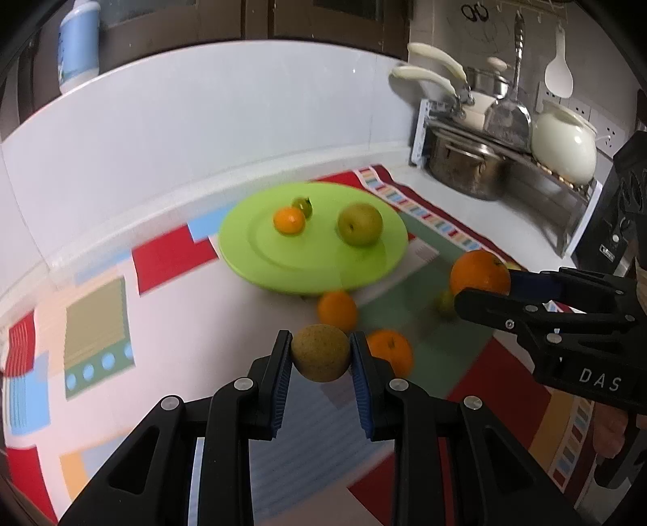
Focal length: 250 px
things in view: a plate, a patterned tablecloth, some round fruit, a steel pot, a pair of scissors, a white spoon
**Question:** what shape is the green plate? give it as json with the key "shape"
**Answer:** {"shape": "round"}

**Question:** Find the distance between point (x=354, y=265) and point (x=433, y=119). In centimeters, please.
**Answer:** 40.1cm.

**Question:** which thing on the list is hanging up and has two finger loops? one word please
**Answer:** scissors

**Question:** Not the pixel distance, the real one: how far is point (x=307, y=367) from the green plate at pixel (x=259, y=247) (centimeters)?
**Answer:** 19.4cm.

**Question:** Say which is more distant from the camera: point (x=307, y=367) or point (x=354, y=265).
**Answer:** Point (x=354, y=265).

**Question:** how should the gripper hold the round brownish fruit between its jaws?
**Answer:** gently, without squeezing too hard

